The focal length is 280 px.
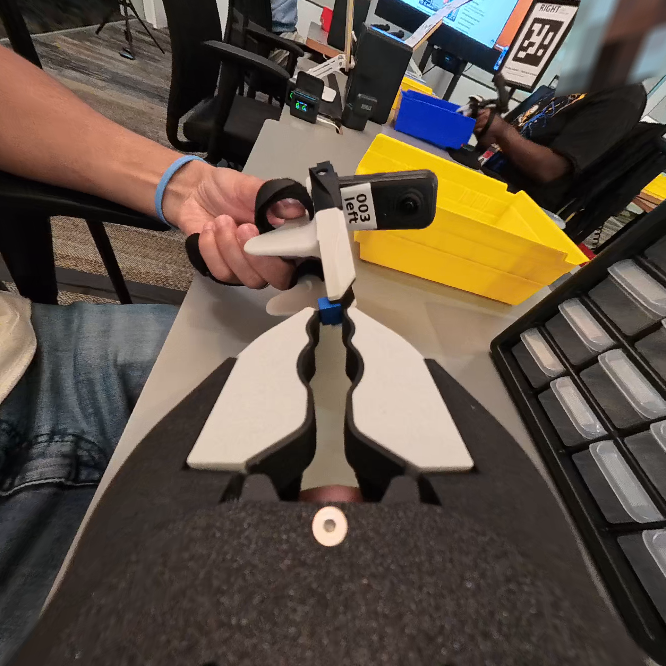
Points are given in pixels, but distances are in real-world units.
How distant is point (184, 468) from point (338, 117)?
1.079 metres

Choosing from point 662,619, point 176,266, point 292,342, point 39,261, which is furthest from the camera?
point 176,266

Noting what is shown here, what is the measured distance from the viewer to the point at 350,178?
241 mm

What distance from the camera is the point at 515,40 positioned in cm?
131.6

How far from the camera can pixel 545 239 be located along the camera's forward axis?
0.419 m

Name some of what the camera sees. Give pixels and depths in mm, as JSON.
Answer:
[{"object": "smaller blue bin", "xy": [432, 115], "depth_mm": 936}, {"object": "yellow bin", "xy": [468, 230], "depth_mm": 335}, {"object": "monitor", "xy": [468, 18], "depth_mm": 2687}, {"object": "dark shirt", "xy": [562, 122], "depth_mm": 959}, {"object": "grey table", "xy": [295, 144], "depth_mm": 585}]

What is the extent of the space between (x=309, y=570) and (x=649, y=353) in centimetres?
30.2

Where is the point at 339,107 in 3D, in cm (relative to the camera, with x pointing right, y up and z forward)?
(2.5, 82.1, 101.5)

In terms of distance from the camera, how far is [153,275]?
110.9 centimetres

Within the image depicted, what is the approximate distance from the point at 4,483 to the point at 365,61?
4.167 ft

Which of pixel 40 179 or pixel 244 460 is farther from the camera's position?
pixel 40 179

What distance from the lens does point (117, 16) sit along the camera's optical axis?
116.93 inches

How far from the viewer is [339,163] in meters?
0.617

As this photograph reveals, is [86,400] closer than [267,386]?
No

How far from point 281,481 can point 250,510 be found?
2.2 centimetres

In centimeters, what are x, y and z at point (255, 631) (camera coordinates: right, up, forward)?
(-1.1, -4.1, 3.8)

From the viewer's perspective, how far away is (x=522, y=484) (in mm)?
60

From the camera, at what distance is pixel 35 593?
18.4 cm
